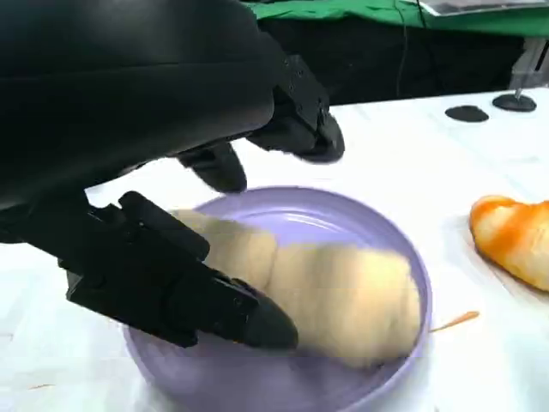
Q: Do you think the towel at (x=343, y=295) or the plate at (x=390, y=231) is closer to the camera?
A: The towel.
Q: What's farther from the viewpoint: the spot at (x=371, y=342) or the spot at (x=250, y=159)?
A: The spot at (x=250, y=159).
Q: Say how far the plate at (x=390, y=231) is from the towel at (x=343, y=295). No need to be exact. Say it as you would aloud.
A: Ten centimetres.
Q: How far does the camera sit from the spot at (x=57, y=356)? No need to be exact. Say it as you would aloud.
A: Twenty-one centimetres.
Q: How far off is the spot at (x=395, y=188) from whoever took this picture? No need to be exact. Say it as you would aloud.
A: Thirty-four centimetres.
